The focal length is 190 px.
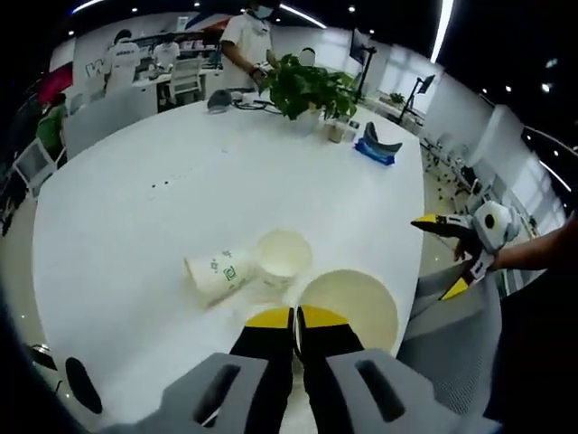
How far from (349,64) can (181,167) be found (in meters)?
5.594

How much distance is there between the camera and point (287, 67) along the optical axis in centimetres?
52.0

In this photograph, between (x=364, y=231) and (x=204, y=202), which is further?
(x=364, y=231)

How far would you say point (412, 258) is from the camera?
1.261ft

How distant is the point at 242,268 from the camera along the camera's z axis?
0.803 feet

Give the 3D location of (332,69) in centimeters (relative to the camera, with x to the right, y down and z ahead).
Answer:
(110.8, -414.7, 412.5)

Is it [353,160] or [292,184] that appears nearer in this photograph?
[292,184]

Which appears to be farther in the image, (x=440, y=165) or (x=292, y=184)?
(x=440, y=165)

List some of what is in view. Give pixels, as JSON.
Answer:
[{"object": "cup", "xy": [350, 308]}]

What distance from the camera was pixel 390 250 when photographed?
0.388 meters

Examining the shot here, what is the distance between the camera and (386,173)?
0.646m

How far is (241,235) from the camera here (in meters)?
0.337

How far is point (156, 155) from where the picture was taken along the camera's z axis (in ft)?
1.470

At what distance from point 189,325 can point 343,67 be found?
5.897 m

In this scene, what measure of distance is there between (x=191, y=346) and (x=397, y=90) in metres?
5.868

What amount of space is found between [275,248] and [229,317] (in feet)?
0.410

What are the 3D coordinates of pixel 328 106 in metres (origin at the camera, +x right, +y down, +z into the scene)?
(0.136, -0.432, 0.651)

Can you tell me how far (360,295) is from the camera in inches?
4.55
